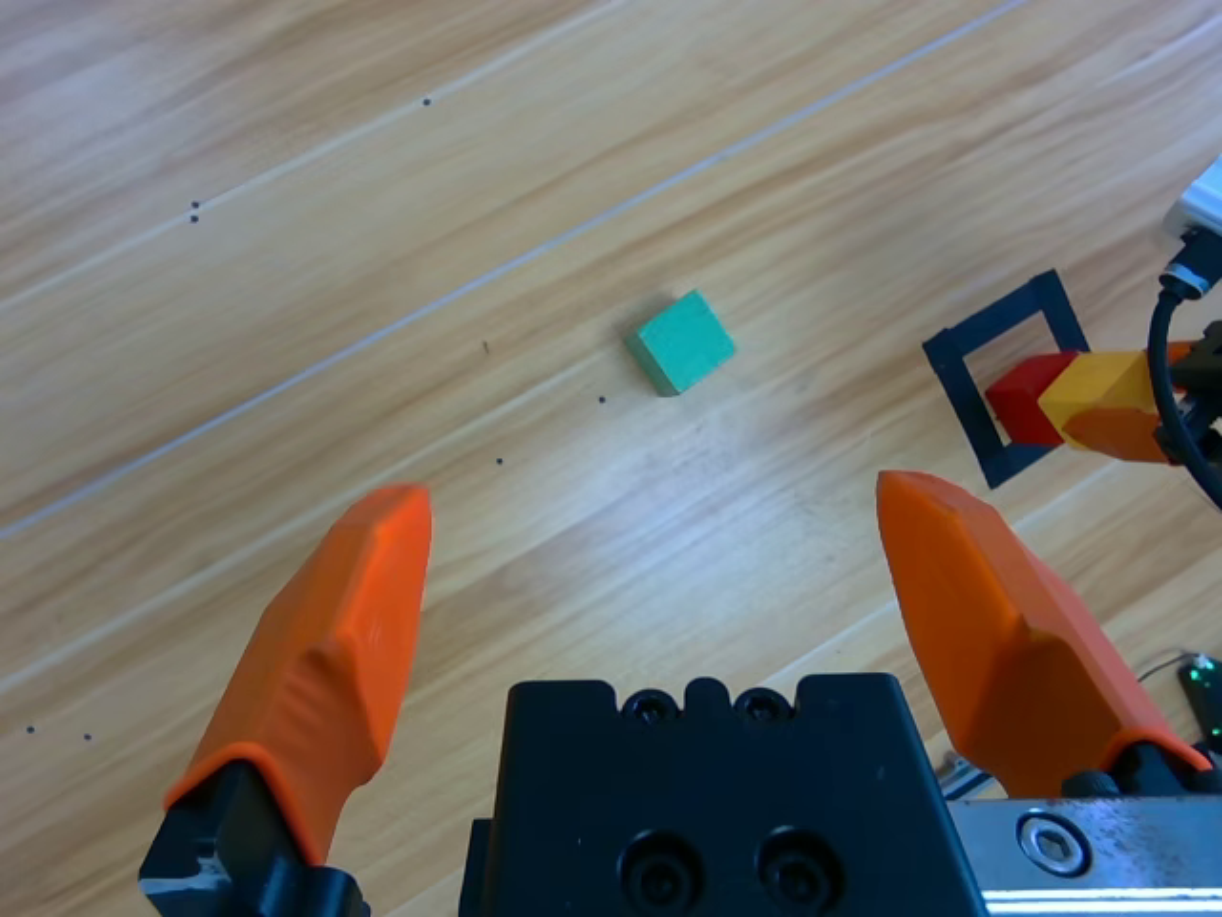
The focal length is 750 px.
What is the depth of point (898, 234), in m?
0.449
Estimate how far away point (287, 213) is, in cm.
39.5
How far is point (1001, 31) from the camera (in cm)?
45.2
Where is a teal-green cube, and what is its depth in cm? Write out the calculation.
Location: (680, 344)
Edges: (646, 370), (716, 321)
Apparent size = √((716 - 646)² + (370 - 321)²) = 85 px
Actual size ≈ 4.5 cm
Distance = focal length × actual size / apparent size = 750 × 4.5 / 85 = 39.7 cm
